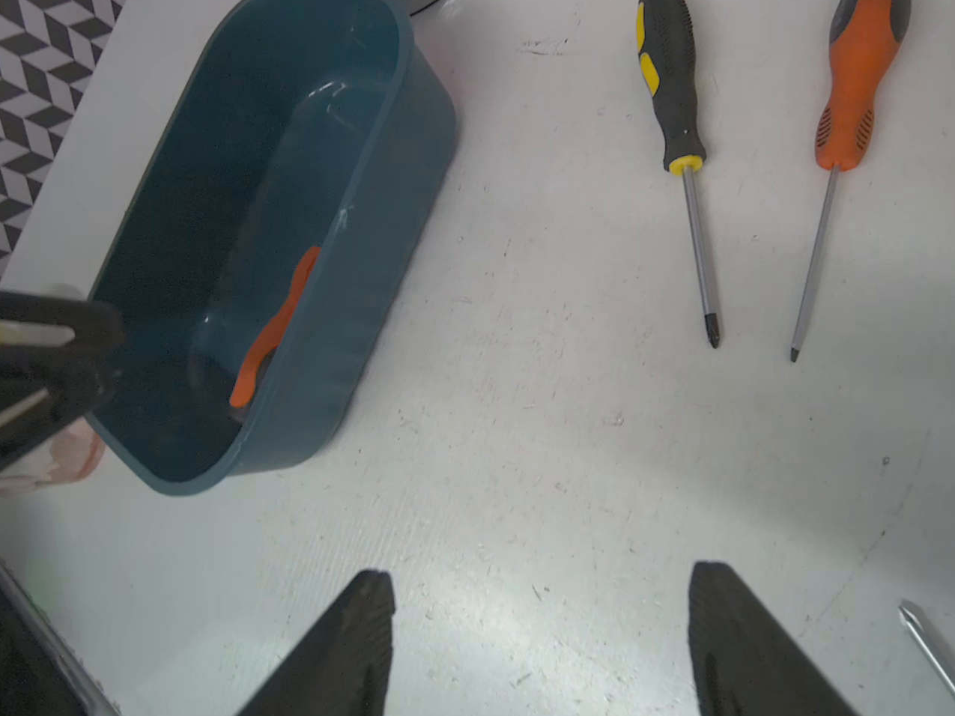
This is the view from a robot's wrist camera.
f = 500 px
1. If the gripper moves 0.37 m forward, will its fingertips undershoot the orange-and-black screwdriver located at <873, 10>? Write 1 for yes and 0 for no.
0
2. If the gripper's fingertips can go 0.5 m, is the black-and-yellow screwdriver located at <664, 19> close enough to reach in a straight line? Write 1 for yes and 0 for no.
1
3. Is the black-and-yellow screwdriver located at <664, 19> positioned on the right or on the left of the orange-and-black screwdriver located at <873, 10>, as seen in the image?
left
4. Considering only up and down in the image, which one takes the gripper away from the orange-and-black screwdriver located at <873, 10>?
down
